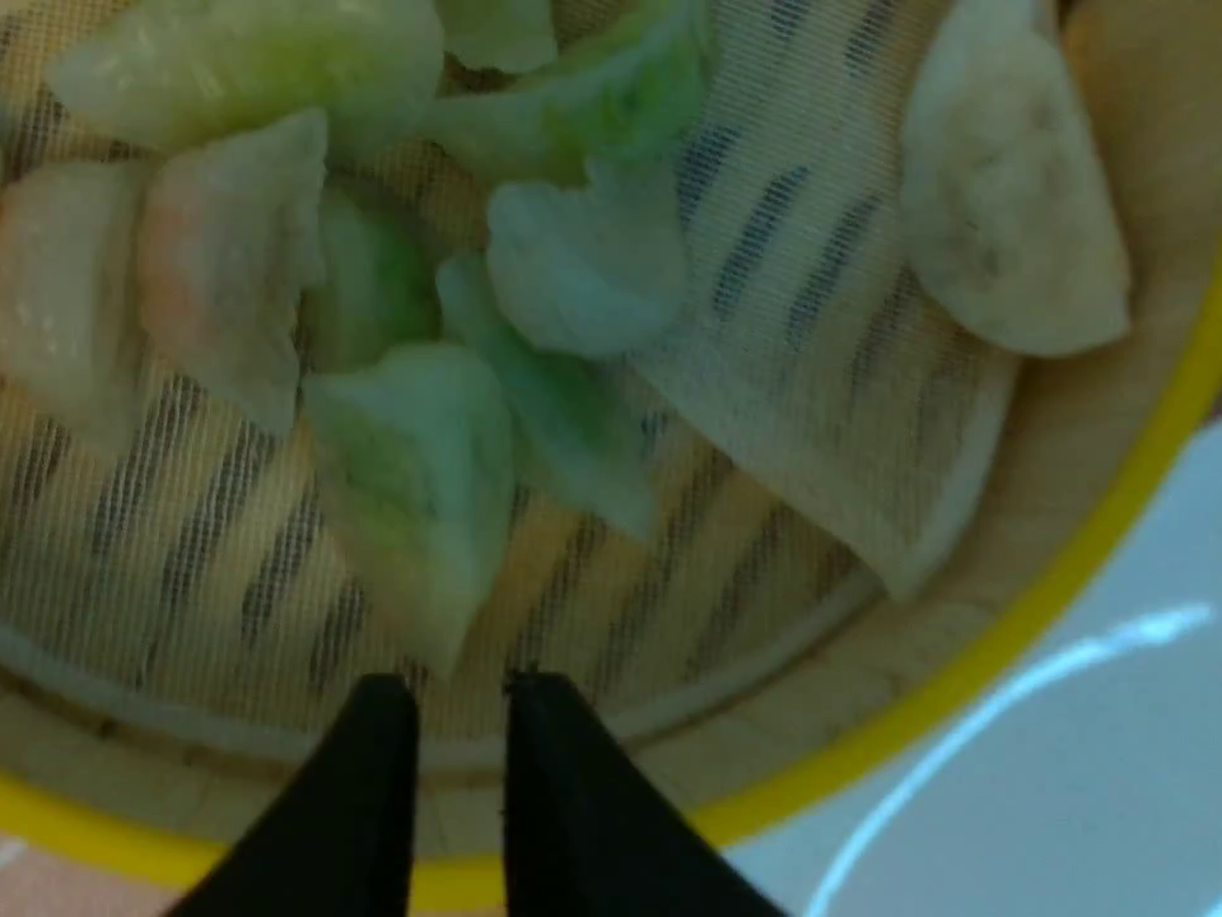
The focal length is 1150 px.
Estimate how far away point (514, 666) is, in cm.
19.1
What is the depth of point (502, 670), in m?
0.190
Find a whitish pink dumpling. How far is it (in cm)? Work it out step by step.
Location: (228, 246)
Edges: (229, 400), (232, 136)
Size in pixels = sqrt((232 - 229)^2 + (400 - 136)^2) = 264 px
Physical size ≈ 3.9 cm
Distance = focal length * physical size / size in pixels = 1150 * 3.9 / 264 = 17.0 cm
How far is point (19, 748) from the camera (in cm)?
15.0
